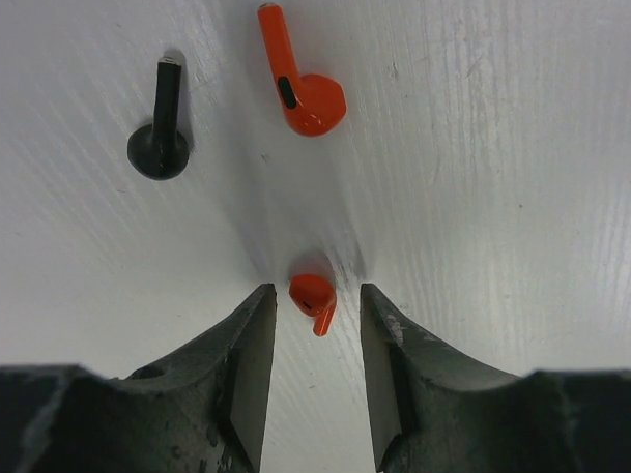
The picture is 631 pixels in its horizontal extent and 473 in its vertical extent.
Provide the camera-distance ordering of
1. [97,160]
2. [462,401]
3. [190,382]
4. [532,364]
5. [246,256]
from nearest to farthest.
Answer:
[462,401] → [190,382] → [97,160] → [246,256] → [532,364]

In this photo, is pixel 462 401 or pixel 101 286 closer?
pixel 462 401

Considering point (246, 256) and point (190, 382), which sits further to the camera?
point (246, 256)

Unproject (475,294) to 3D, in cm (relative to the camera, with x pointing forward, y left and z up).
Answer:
(15.5, -6.2, -2.2)

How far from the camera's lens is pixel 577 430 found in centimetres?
3.1

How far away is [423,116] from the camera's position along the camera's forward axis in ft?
0.367

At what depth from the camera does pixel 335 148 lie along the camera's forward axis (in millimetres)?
118

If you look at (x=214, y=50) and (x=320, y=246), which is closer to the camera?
(x=214, y=50)

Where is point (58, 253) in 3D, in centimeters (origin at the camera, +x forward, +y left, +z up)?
(14.5, 9.2, -0.6)

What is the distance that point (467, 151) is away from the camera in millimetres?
118

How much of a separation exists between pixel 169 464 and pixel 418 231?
0.343 ft

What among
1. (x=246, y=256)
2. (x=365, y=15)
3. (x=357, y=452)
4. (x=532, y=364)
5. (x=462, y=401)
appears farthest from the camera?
(x=357, y=452)

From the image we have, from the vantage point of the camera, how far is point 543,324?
0.540ft

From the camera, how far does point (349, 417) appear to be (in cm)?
21.3

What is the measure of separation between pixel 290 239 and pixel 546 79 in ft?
0.291

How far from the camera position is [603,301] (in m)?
0.155

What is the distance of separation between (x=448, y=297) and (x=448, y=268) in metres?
0.016

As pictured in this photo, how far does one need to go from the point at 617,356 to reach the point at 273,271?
0.159 m

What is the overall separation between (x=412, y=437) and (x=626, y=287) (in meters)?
0.136

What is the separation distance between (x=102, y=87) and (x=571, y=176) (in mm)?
138

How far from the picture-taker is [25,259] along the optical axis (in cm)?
14.8

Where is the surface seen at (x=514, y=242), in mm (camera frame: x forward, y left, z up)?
(138, -69, -2)

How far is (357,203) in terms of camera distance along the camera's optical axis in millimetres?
130
